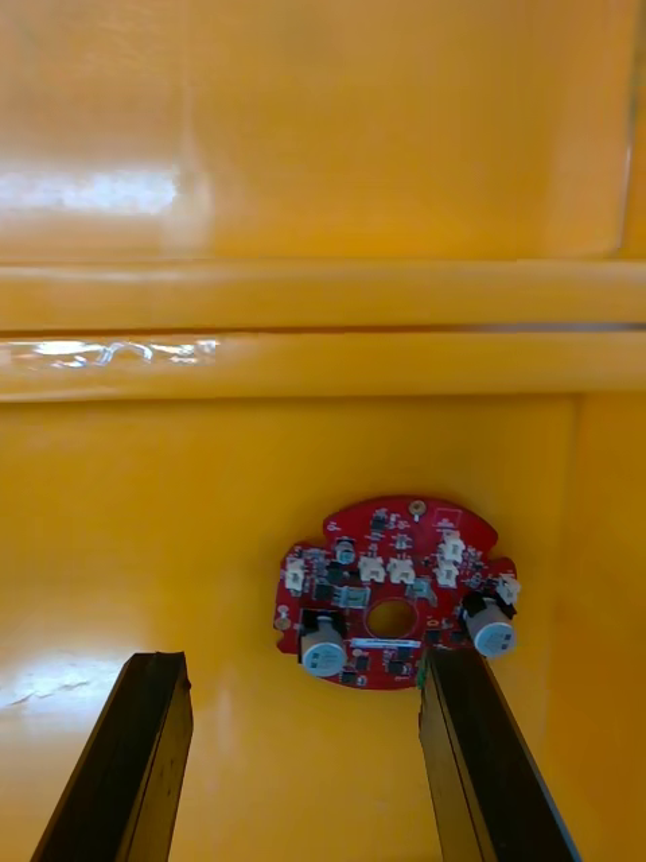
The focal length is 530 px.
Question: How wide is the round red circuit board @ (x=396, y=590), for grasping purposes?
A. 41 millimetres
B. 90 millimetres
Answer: B

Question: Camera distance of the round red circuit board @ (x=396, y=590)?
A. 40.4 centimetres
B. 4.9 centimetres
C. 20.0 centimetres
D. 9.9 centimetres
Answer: C

